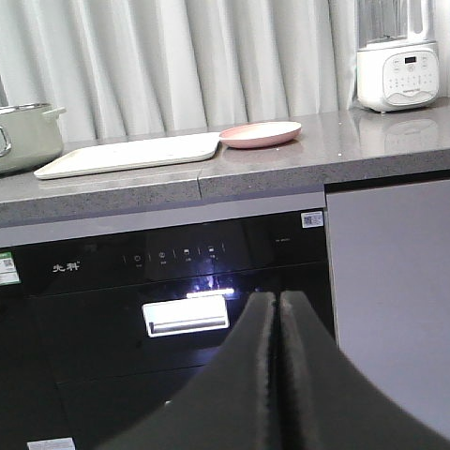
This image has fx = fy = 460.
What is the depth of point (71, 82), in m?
1.399
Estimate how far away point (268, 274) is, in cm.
92.4
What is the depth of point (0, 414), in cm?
100.4
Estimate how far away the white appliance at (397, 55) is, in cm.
120.8
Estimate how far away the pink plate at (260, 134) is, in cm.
103.4
